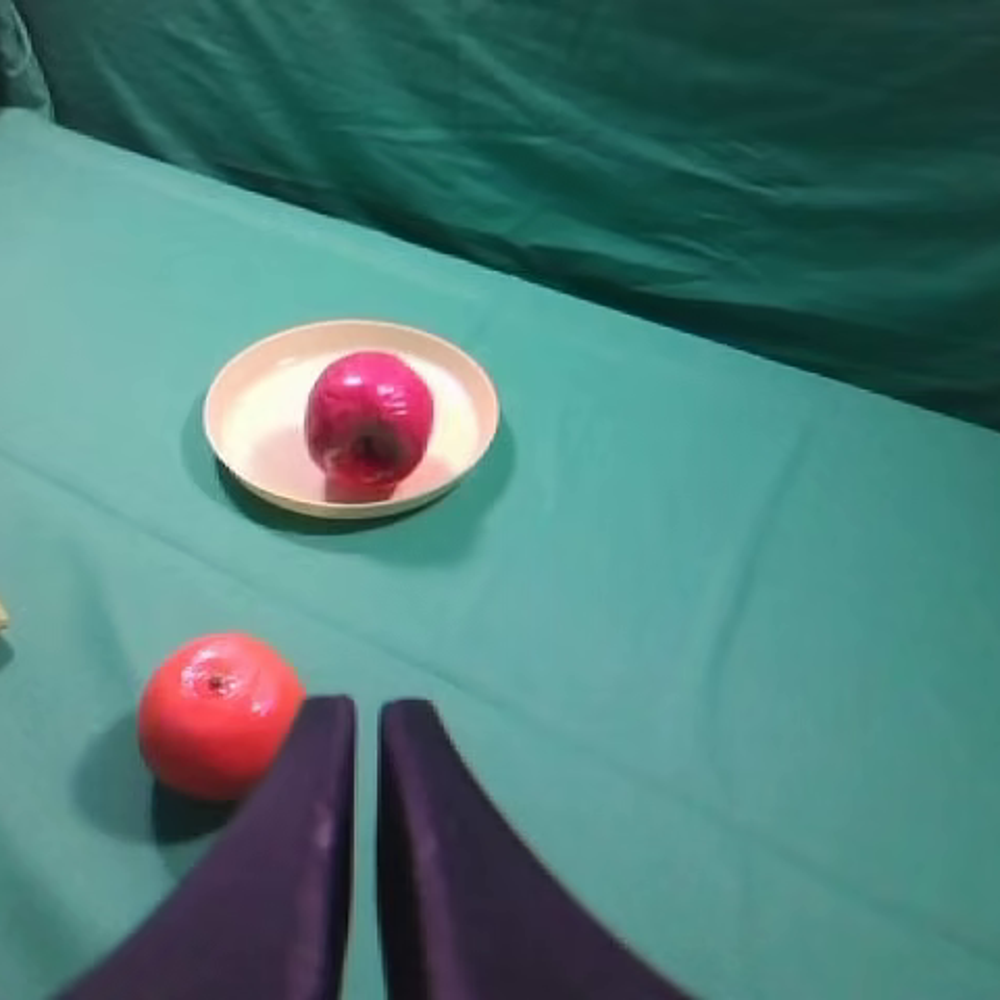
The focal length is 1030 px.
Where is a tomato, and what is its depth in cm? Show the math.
Position in the image: (219, 715)
Edge pixels: (171, 788), (257, 641)
Size in pixels = sqrt((257 - 171)**2 + (788 - 641)**2) = 170 px
Physical size ~ 7.3 cm
Distance = focal length * physical size / size in pixels = 1030 * 7.3 / 170 = 44.2 cm
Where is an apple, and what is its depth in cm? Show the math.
Position in the image: (365, 421)
Edge pixels: (362, 498), (375, 353)
Size in pixels = sqrt((375 - 362)**2 + (498 - 353)**2) = 146 px
Physical size ~ 8.6 cm
Distance = focal length * physical size / size in pixels = 1030 * 8.6 / 146 = 60.7 cm
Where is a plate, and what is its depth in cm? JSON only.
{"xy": [255, 396], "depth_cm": 67.5}
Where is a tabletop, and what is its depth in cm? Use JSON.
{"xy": [736, 690], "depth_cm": 51.0}
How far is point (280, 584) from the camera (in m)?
0.565
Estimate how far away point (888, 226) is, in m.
0.645
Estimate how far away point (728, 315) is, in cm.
73.9
